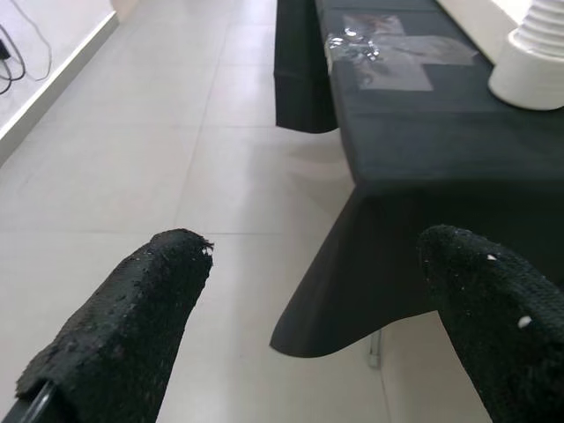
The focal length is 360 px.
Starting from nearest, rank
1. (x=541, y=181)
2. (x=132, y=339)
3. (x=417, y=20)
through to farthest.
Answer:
(x=132, y=339) → (x=541, y=181) → (x=417, y=20)

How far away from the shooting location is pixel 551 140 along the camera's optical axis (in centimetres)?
22.5

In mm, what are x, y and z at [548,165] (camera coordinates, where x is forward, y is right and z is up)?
(210, 157, 28)

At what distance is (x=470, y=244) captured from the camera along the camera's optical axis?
0.270ft

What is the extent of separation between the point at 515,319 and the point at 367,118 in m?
0.202

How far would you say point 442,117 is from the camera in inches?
9.51

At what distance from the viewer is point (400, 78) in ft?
0.916

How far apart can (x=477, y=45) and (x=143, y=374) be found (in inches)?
14.59

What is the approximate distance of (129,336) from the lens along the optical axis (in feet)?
0.199

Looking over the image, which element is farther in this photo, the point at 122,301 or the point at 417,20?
the point at 417,20

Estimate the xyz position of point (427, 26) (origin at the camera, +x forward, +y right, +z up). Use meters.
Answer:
(0.348, 0.140, 0.182)

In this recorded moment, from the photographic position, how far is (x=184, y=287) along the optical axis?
84mm

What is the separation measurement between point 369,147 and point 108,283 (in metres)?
0.186

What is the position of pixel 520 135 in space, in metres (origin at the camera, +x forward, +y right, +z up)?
(0.228, 0.152, 0.050)

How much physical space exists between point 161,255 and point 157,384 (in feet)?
0.086

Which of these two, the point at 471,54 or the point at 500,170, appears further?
the point at 471,54

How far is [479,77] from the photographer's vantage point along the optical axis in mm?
279

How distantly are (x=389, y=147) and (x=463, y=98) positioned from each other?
0.277 feet

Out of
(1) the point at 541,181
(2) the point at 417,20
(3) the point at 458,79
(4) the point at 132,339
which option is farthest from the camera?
(2) the point at 417,20

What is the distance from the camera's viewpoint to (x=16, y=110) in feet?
4.589

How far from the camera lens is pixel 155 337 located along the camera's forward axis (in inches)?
2.72

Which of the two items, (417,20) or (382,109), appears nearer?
(382,109)

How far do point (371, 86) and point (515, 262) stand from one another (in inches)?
9.01
